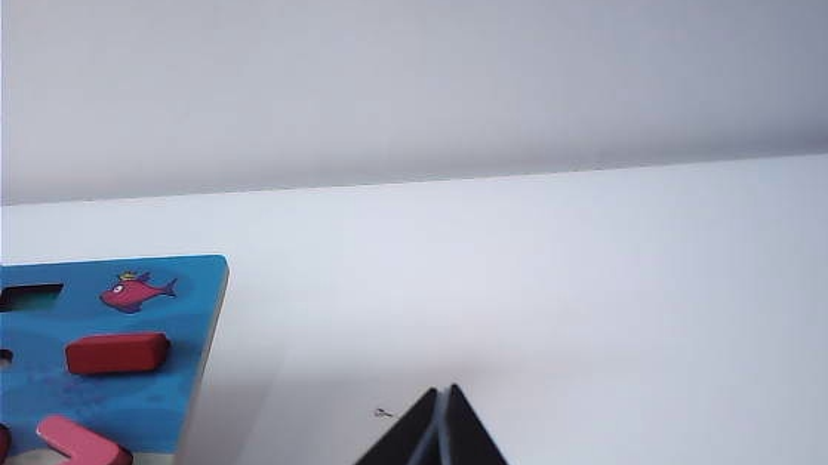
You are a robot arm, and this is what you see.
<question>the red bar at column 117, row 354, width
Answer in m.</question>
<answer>0.015m.</answer>
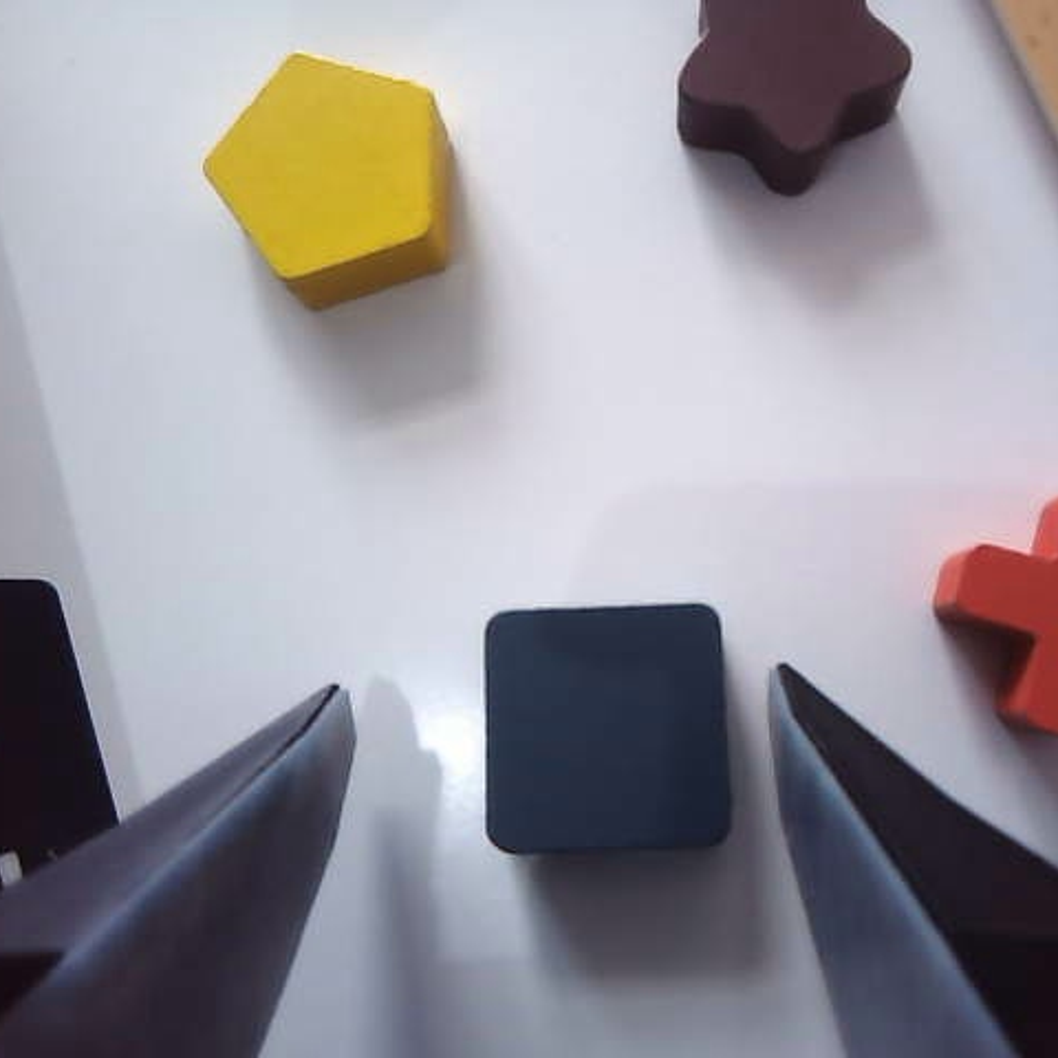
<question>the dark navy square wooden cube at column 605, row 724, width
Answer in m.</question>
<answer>0.033m.</answer>
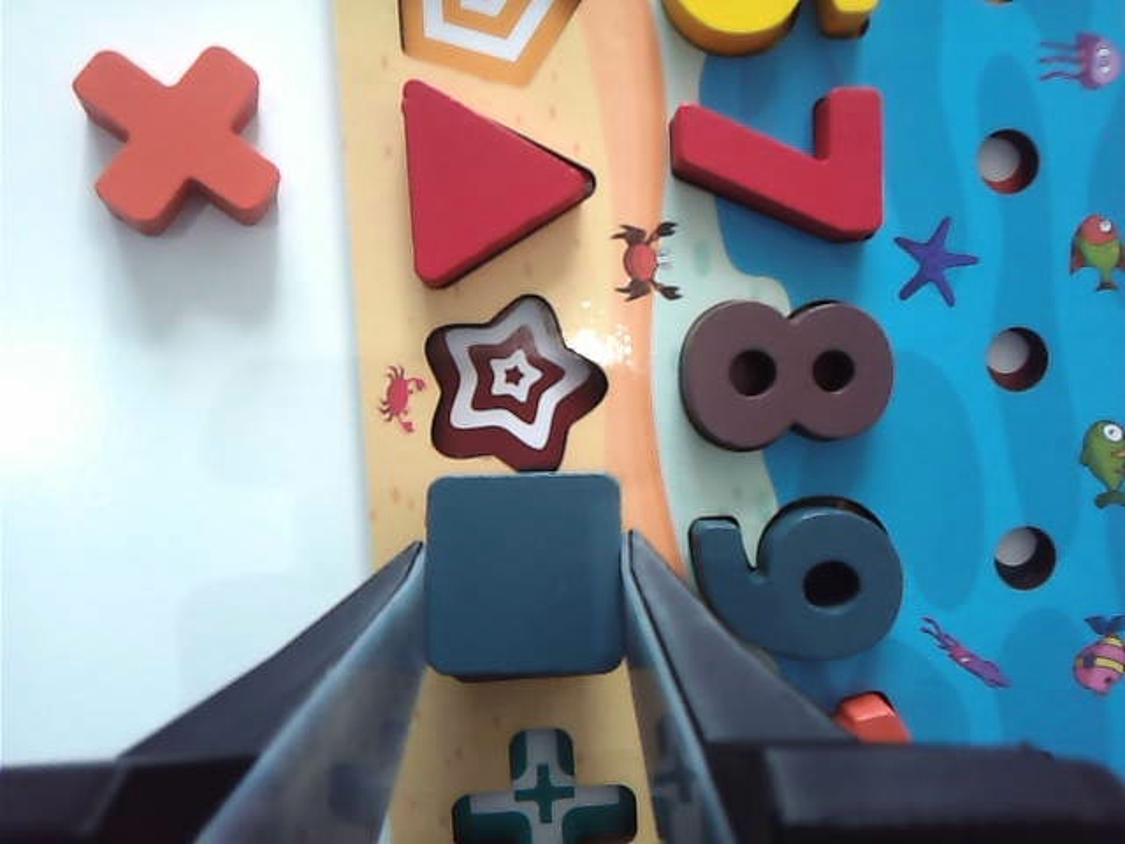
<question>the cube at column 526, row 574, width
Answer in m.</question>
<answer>0.028m.</answer>
